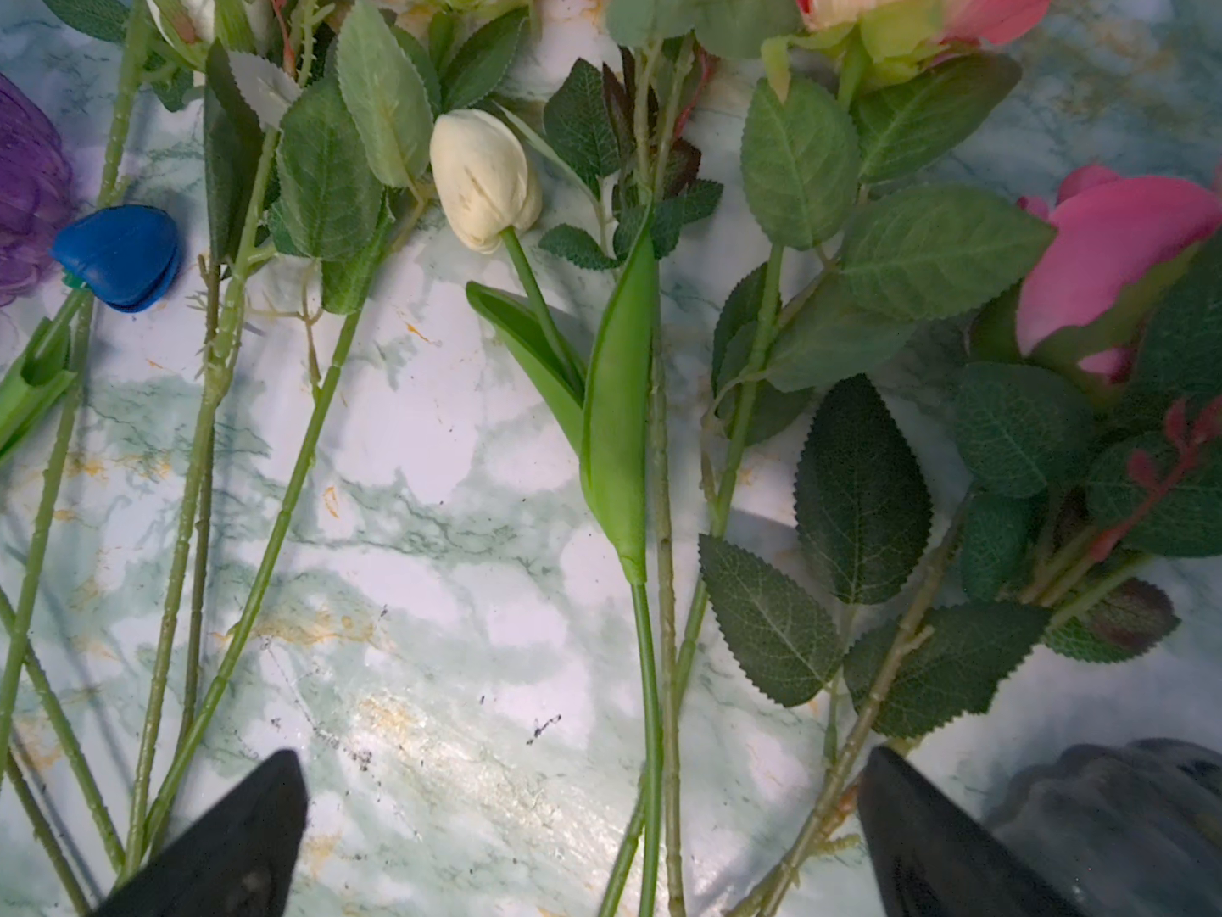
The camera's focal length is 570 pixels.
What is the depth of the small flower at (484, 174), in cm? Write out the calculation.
Actual span ≈ 3.3 cm
Opposite edges: (439, 198), (526, 154)
Span in the image = sqrt((526 - 439)^2 + (198 - 154)^2) = 97 px
Depth = focal length * actual span / span in the image = 570 * 3.3 / 97 = 19.4 cm
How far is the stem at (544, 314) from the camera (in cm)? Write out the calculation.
Actual span ≈ 6.2 cm
Opposite edges: (504, 230), (582, 392)
Span in the image = sqrt((582 - 504)^2 + (392 - 230)^2) = 180 px
Depth = focal length * actual span / span in the image = 570 * 6.2 / 180 = 19.6 cm
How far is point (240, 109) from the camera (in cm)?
20.5
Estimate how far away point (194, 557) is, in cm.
23.6
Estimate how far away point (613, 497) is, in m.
0.184
